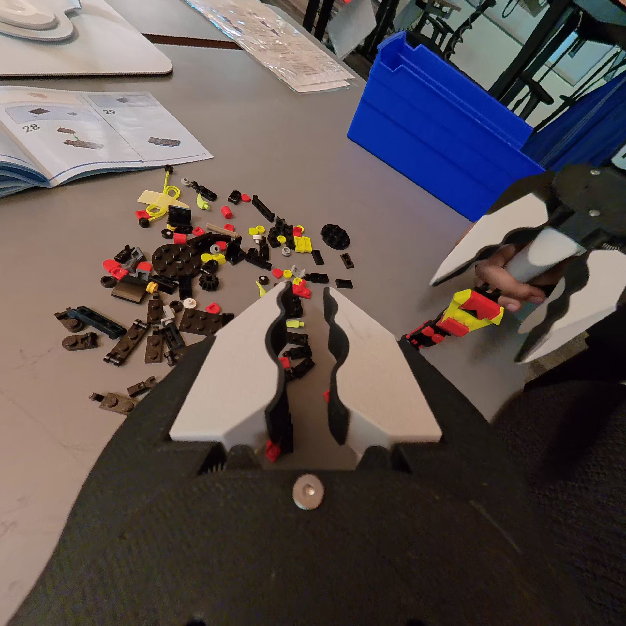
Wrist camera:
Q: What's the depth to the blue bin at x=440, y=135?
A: approximately 34.9 cm
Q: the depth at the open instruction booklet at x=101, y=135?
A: approximately 21.6 cm
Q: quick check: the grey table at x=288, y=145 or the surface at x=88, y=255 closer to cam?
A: the surface at x=88, y=255
